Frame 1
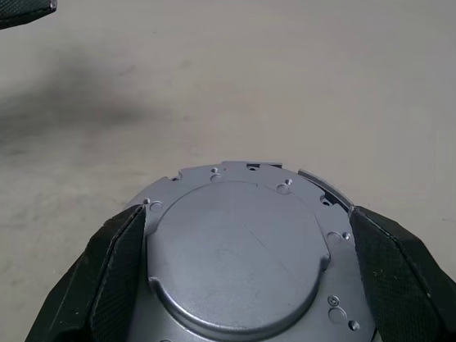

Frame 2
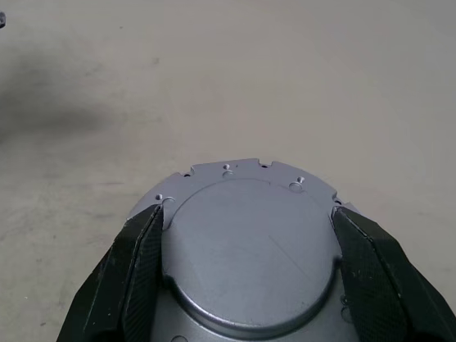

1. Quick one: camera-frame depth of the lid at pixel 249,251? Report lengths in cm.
9.6 cm
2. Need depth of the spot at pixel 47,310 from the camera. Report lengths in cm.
10.5 cm
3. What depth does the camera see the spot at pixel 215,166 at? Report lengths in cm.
12.3 cm
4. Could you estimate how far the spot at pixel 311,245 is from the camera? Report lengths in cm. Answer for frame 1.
9.5 cm
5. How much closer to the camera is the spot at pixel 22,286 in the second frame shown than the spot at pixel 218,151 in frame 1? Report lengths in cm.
4.9 cm
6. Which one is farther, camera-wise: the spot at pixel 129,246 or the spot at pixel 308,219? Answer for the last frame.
the spot at pixel 308,219
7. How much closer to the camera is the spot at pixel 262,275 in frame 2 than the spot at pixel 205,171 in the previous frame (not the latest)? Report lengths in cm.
3.0 cm
